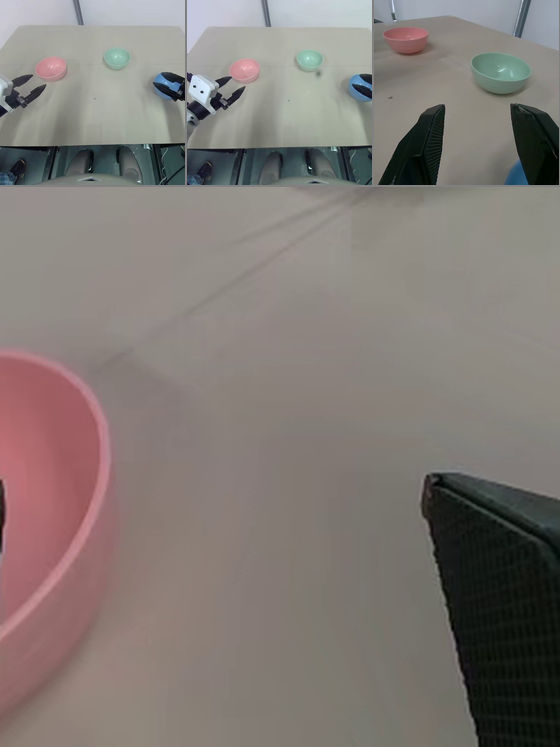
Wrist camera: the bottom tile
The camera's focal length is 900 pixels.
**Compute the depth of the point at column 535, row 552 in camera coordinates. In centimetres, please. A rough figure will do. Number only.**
8

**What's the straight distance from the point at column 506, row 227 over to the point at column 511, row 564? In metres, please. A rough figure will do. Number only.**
0.28

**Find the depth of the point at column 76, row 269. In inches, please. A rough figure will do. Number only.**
16

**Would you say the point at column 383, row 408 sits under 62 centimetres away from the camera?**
Yep

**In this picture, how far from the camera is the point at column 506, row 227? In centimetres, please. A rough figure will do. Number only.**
34

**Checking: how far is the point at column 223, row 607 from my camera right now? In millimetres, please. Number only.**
252

